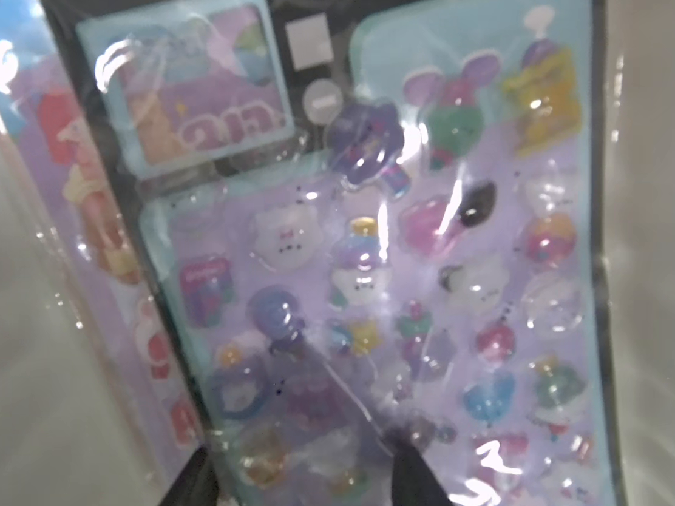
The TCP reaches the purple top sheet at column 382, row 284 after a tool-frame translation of 0.016 meters to the right, 0.042 meters up and 0.008 meters forward.
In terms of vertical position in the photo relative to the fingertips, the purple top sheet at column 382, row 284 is further up.
